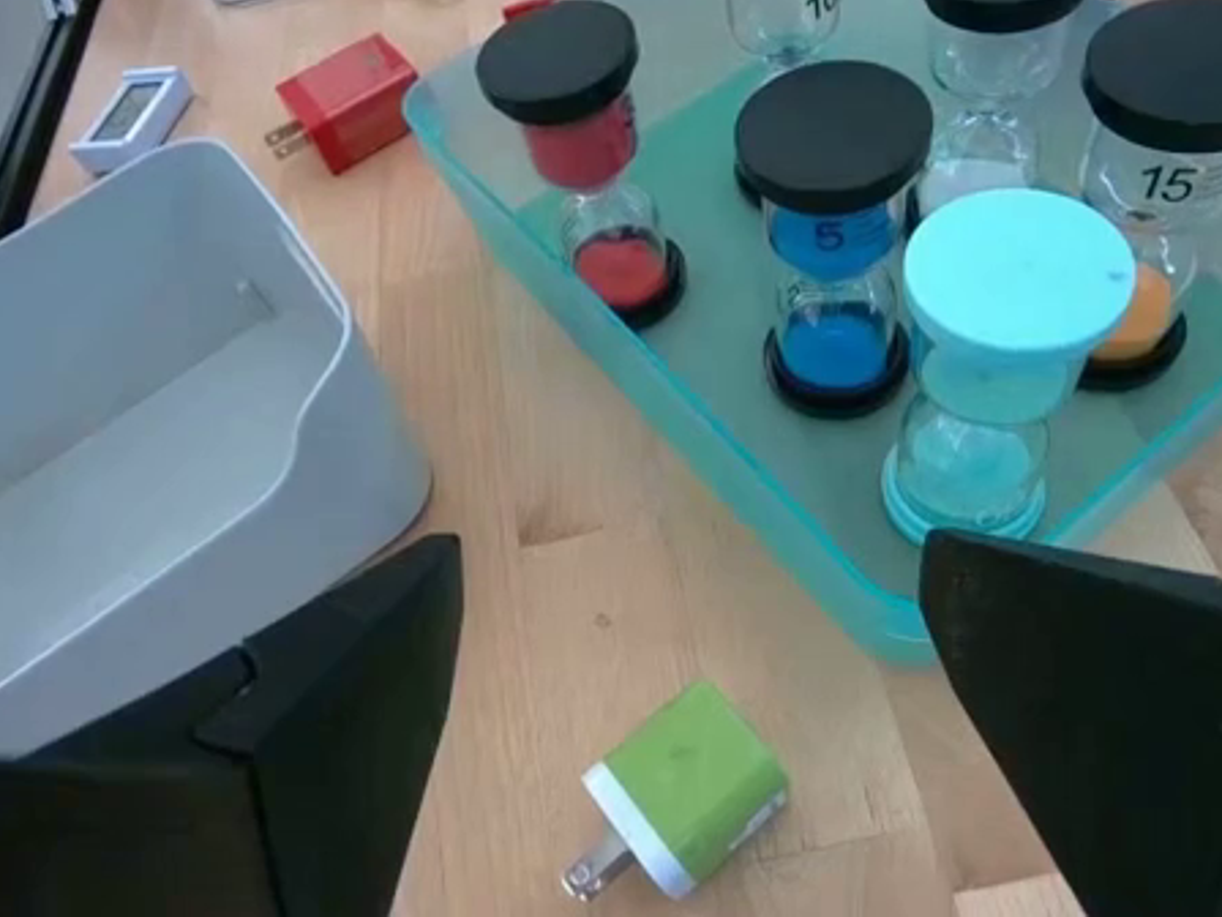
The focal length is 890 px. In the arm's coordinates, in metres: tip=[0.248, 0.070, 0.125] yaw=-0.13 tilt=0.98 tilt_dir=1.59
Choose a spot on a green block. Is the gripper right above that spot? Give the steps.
Green block: pixel (680, 787)
Where the gripper would land: (777, 780)
Offset right in the picture ≈ -0.021 m
Offset up in the picture ≈ -0.001 m
Picture right, in the arm's axes = (cos(yaw), sin(yaw)) = (cos(-0.13), sin(-0.13)) = (0.992, -0.130)
Picture up, in the arm's axes = (-sin(yaw), cos(yaw)) = (0.130, 0.992)
Move = offset right × picture right + offset up × picture up = -0.021 × (0.992, -0.130) + (-0.001) × (0.130, 0.992) = (-0.021, 0.002) m
New position = tip + move = (0.248, 0.070) + (-0.021, 0.002) = (0.227, 0.072) m
Distance to move = √((-0.021)² + 0.002²) = 0.021 m
Lined up (within 0.02 m)? 0.021 ≥ 0.02, so no
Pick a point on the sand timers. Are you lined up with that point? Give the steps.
Sand timers: pixel (1007, 345)
Where the gripper would land: (777, 780)
Offset right in the picture ≈ 0.055 m
Offset up in the picture ≈ 0.062 m
Picture right, in the arm's axes = (cos(yaw), sin(yaw)) = (cos(-0.13), sin(-0.13)) = (0.992, -0.130)
Picture up, in the arm's axes = (-sin(yaw), cos(yaw)) = (0.130, 0.992)
Move = offset right × picture right + offset up × picture up = 0.055 × (0.992, -0.130) + 0.062 × (0.130, 0.992) = (0.063, 0.054) m
New position = tip + move = (0.248, 0.070) + (0.063, 0.054) = (0.311, 0.124) m
Distance to move = √(0.063² + 0.054²) = 0.083 m
Lined up (within 0.02 m)? 0.083 ≥ 0.02, so no
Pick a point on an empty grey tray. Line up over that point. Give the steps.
Empty grey tray: pixel (53, 525)
Where the gripper would land: (777, 780)
Offset right in the picture ≈ -0.253 m
Offset up in the picture ≈ 0.105 m
Picture right, in the arm's axes = (cos(yaw), sin(yaw)) = (cos(-0.13), sin(-0.13)) = (0.992, -0.130)
Picture up, in the arm's axes = (-sin(yaw), cos(yaw)) = (0.130, 0.992)
Move = offset right × picture right + offset up × picture up = -0.253 × (0.992, -0.130) + 0.105 × (0.130, 0.992) = (-0.237, 0.137) m
New position = tip + move = (0.248, 0.070) + (-0.237, 0.137) = (0.011, 0.207) m
Distance to move = √((-0.237)² + 0.137²) = 0.274 m
Lined up already (within 0.02 m)? 0.274 ≥ 0.02, so no
